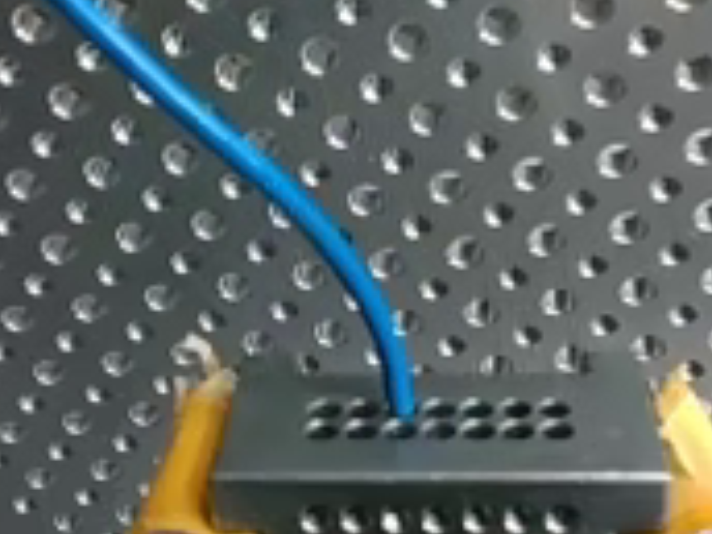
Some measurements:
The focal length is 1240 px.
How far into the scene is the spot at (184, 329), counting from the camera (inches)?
13.1 inches.

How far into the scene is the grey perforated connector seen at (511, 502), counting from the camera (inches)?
4.4 inches.

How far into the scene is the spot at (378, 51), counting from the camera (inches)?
10.8 inches.

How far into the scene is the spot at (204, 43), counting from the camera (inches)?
10.9 inches.

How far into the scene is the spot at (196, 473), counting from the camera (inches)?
4.7 inches.

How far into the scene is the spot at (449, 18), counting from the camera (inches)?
10.6 inches.

